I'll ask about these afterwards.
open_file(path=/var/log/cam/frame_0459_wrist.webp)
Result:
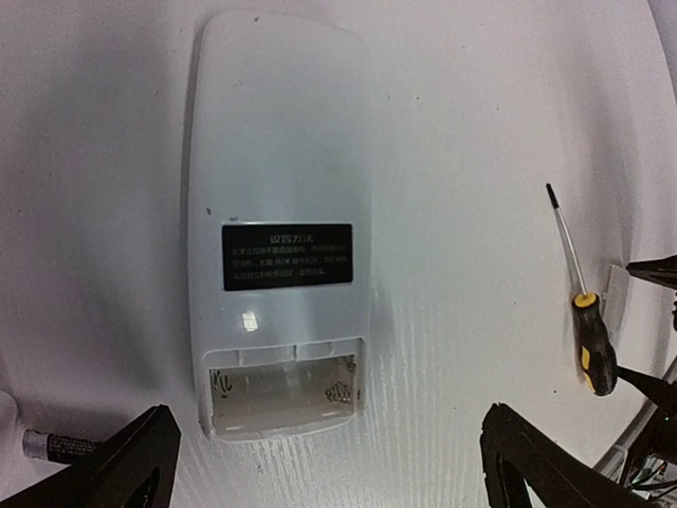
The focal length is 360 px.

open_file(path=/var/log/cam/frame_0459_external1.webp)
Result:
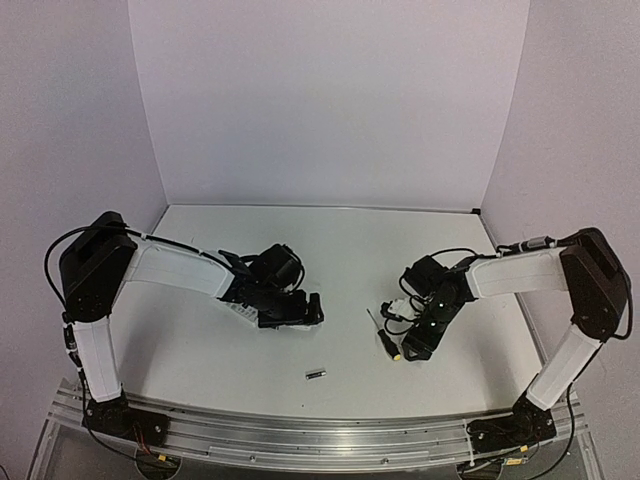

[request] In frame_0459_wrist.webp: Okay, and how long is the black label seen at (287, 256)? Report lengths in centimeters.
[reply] ~3.7 cm
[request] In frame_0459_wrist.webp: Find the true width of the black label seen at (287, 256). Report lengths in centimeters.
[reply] ~1.7 cm
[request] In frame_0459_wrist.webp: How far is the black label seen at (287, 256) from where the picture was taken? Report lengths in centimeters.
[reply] ~9.8 cm
